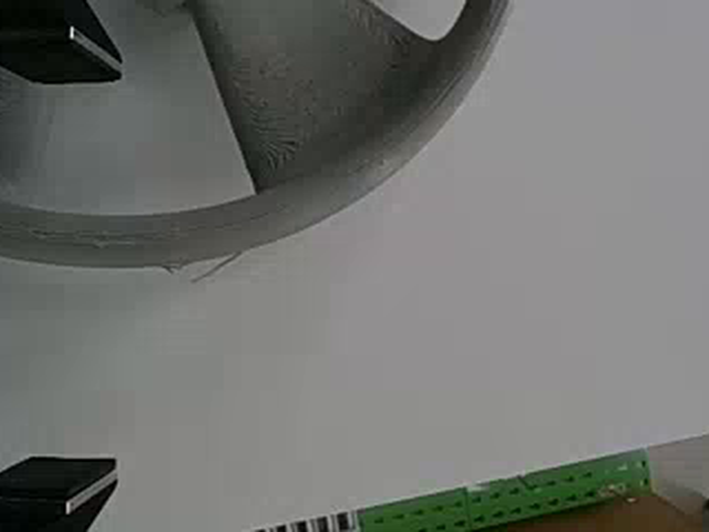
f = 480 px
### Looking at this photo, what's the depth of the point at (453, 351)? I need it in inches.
10.2 inches.

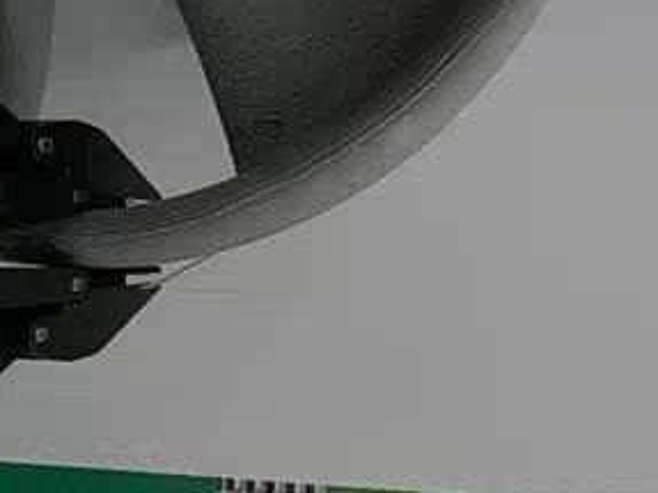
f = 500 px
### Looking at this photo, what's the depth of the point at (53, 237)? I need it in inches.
4.6 inches.

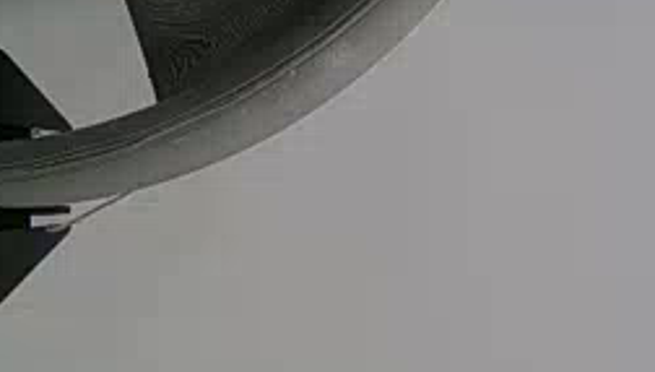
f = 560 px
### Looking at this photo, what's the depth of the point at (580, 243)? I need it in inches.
13.8 inches.

